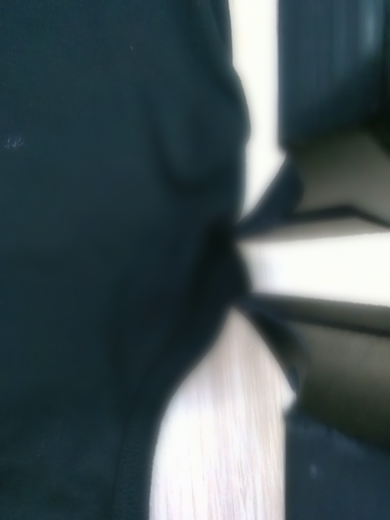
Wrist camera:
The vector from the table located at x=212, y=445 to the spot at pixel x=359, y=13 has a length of 152 mm.
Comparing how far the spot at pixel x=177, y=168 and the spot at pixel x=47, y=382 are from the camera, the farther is the spot at pixel x=177, y=168.
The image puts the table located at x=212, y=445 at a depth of 139 mm.
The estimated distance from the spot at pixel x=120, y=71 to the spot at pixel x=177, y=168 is 53 mm.
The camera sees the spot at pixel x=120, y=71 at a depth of 148 mm.
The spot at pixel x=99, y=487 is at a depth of 117 mm.
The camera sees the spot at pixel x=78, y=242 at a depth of 129 mm.
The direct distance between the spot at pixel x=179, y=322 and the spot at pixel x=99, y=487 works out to 68 mm.
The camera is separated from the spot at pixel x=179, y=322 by 139 mm.
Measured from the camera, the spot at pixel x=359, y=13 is 30 mm away.
